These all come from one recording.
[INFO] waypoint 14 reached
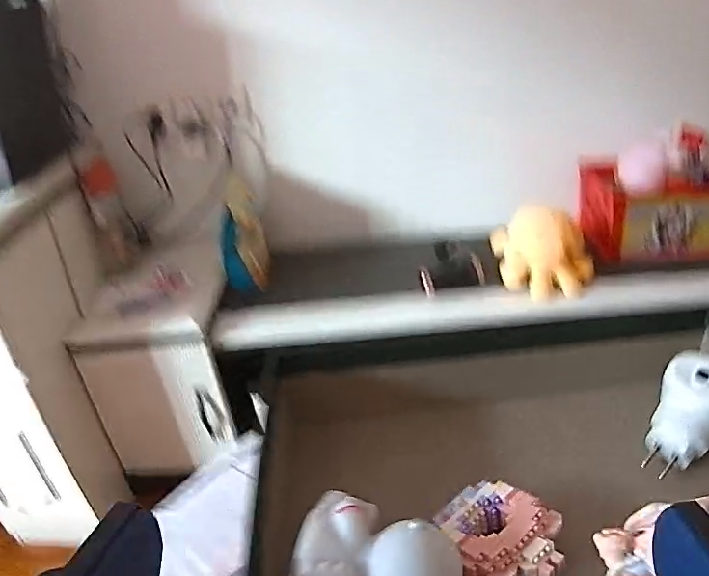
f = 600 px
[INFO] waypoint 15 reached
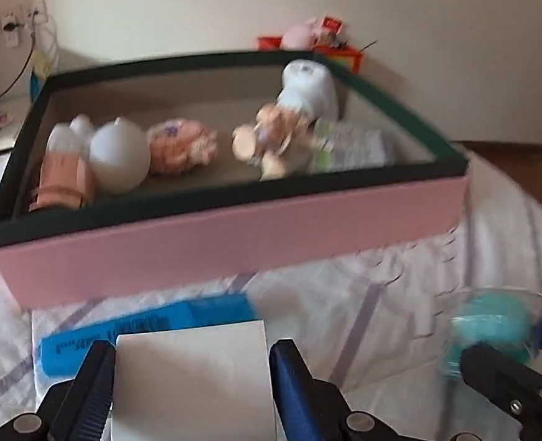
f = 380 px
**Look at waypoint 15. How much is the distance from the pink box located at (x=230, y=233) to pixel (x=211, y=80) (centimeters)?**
about 23.5 centimetres

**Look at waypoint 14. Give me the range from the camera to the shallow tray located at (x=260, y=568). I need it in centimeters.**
about 22.0 centimetres

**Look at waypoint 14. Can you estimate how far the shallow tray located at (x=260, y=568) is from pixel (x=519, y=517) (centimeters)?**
about 11.6 centimetres

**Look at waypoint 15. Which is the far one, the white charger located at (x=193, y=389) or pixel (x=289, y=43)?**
pixel (x=289, y=43)

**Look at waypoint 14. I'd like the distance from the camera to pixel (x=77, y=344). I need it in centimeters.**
about 106.5 centimetres

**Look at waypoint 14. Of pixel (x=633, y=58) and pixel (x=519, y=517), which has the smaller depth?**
pixel (x=519, y=517)

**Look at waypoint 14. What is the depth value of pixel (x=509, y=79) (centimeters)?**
about 121.4 centimetres

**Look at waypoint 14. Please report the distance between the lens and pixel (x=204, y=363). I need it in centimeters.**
about 106.8 centimetres

